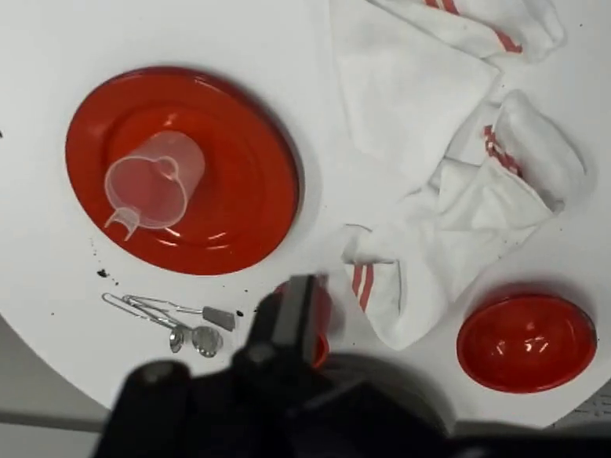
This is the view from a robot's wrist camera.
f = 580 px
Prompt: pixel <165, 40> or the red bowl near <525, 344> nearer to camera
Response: Pixel <165, 40> is closer.

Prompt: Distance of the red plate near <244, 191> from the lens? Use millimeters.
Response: Somewhere near 667 millimeters.

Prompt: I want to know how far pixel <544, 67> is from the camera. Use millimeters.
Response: Roughly 534 millimeters.

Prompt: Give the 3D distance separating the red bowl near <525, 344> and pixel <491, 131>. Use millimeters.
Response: Looks like 298 millimeters.

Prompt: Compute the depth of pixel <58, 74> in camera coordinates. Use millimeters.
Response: It's 650 millimeters away.

